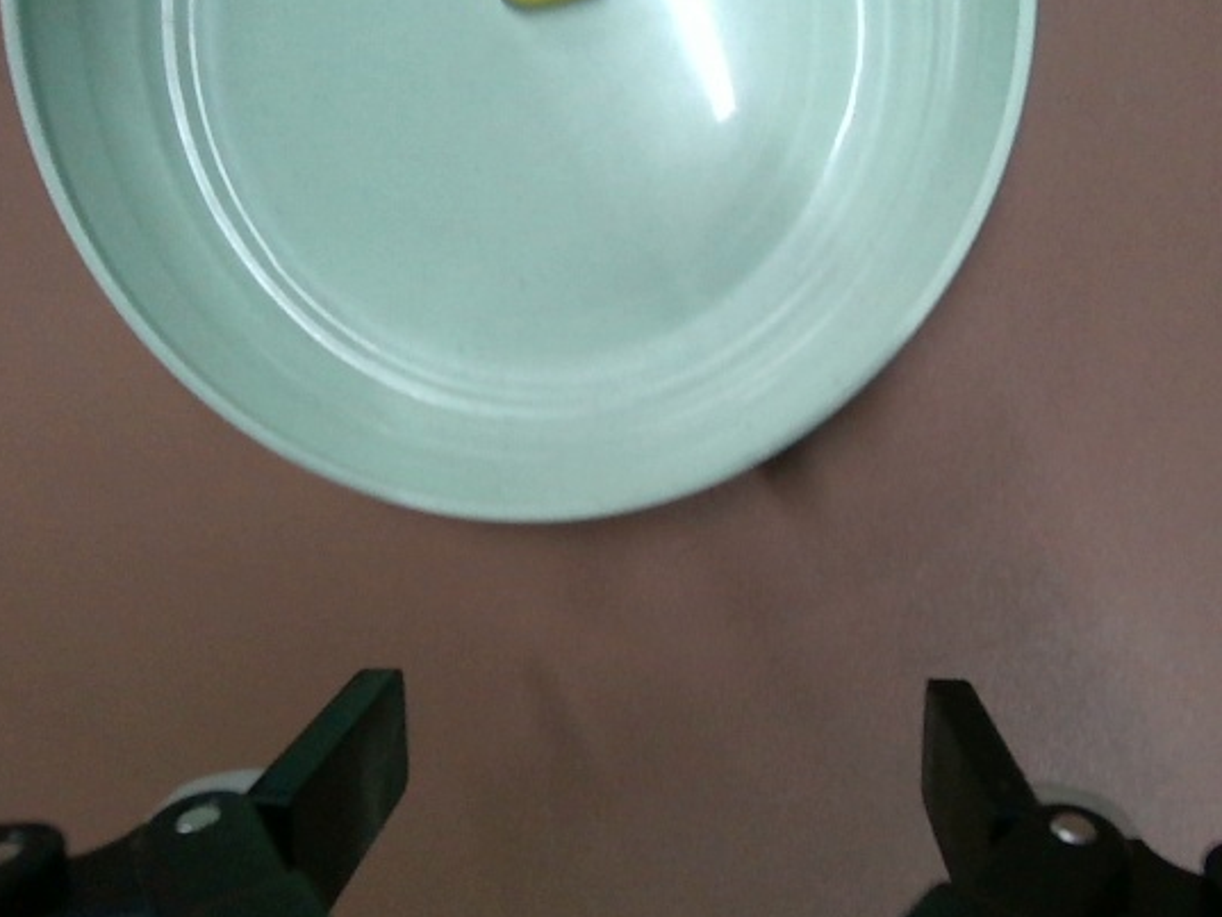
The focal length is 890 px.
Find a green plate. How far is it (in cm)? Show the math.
Position in the image: (494, 258)
Edge pixels: (46, 176), (1000, 176)
Size in the image = 1000 − 46 = 954 px
Physical size ≈ 18.9 cm
Distance = focal length × physical size ÷ size in the image = 890 × 18.9 ÷ 954 = 17.6 cm
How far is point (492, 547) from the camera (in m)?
0.209
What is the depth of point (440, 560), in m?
0.211
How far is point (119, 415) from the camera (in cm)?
21.1
